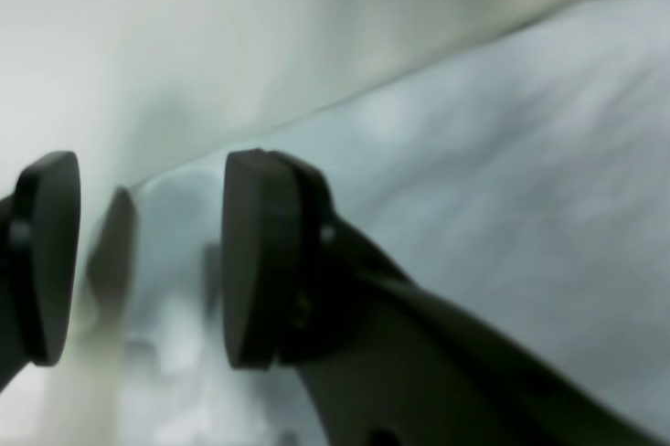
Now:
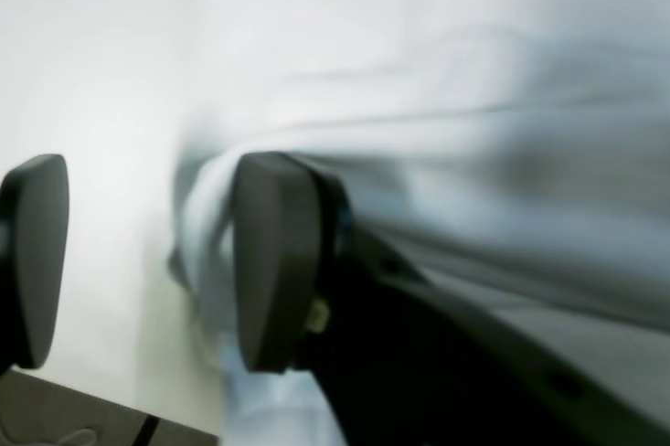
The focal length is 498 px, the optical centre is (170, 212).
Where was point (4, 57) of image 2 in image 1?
out of view
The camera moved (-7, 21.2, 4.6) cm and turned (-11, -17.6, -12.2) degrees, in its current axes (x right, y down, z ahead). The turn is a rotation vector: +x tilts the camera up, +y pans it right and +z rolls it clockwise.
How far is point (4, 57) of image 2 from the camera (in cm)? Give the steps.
In image 1: out of view, so can't triangulate
Depth ~ 19.3 cm
